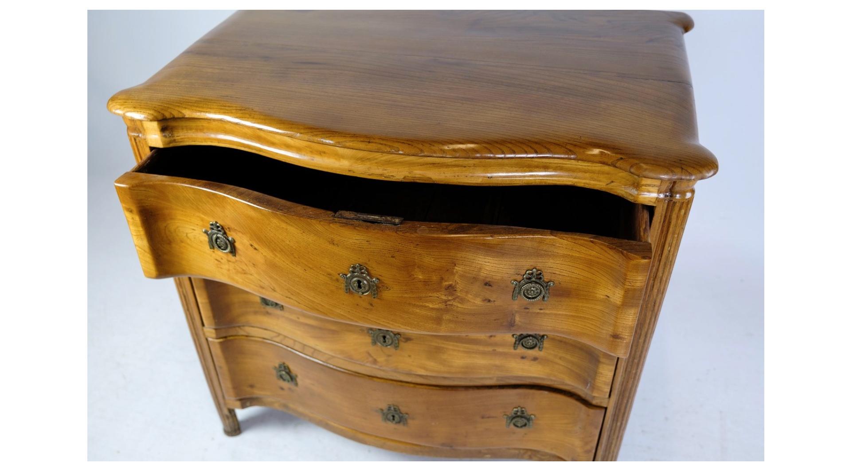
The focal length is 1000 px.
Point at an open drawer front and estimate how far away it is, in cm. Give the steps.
Position in the image: (393, 257)
Edges: (124, 206), (645, 282)
Apparent size = sqrt((645 - 124)^2 + (282 - 206)^2) = 527 px
True size ≈ 72.0 cm
Depth = focal length * true size / apparent size = 1000 * 72.0 / 527 = 136.6 cm
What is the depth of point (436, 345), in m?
1.548
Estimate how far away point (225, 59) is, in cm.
150.0
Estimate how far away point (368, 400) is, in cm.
168.9
